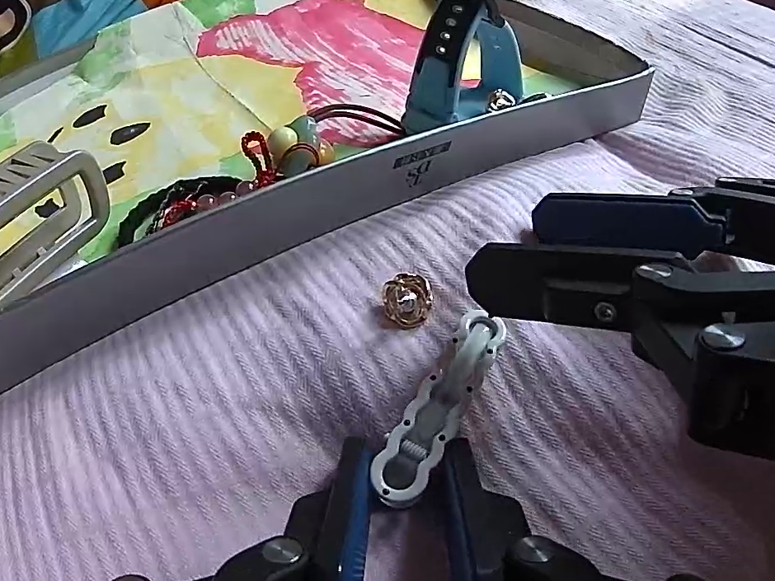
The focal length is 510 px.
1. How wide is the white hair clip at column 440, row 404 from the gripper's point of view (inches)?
roughly 0.5 inches
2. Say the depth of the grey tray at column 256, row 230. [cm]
roughly 14.5 centimetres
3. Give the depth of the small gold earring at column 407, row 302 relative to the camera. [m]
roughly 0.139 metres
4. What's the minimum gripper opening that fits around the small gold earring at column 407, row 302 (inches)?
roughly 0.5 inches
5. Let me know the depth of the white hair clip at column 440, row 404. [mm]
roughly 117 millimetres
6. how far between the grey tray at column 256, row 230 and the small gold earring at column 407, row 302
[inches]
roughly 2.0 inches
